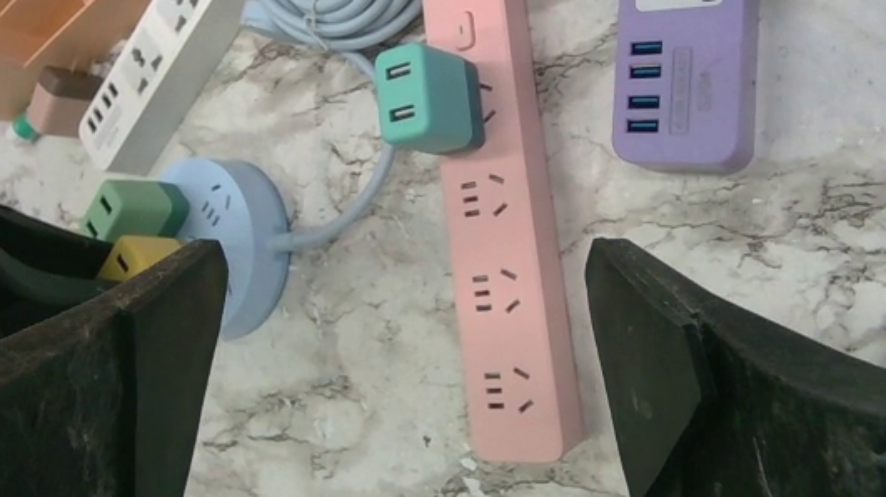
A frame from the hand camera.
From the wrist camera's view, if the gripper slides right, is it moving away from or toward the pink power strip at [521, 377]?
Answer: toward
To keep a tool well away from the pink power strip at [521, 377], on which side of the round blue socket hub at [236, 202] should it wait, right or left in the image?
Answer: left
From the camera's view, which side of the round blue socket hub at [236, 202], left or right, is farther from the gripper?
Answer: left
